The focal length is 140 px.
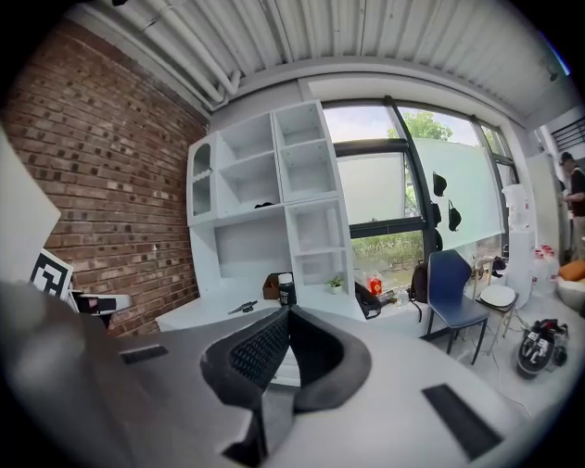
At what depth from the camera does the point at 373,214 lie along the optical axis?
48.74 inches

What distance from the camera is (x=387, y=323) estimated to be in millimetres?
817

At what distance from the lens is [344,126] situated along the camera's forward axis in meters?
1.233

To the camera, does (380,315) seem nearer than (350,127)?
Yes

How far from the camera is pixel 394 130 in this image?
1123mm

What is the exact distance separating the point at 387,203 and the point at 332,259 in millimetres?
849

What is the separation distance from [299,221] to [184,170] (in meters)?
1.020

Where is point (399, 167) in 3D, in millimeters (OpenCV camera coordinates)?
(1099, -696, 1163)

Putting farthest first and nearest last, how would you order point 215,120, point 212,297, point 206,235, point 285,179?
point 215,120, point 206,235, point 212,297, point 285,179

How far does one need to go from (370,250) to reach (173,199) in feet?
5.581

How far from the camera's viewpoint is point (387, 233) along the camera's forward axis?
1.101 metres

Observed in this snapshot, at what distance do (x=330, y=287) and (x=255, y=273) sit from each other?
645mm

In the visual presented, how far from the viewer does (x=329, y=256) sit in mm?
955

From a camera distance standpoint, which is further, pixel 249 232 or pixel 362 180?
pixel 362 180

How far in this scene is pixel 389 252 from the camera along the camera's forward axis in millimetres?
1191

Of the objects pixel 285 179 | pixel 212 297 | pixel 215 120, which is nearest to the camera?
pixel 285 179

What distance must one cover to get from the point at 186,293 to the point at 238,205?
75.5 cm

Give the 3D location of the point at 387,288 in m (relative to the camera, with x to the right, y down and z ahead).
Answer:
(0.941, 0.542, 1.181)

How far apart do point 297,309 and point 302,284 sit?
0.753 metres

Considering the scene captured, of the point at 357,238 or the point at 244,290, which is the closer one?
the point at 244,290

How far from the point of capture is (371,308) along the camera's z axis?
3.227ft

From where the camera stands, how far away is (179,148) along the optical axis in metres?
0.845

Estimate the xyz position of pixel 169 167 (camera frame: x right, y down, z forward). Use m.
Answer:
(-0.897, -0.491, 0.771)
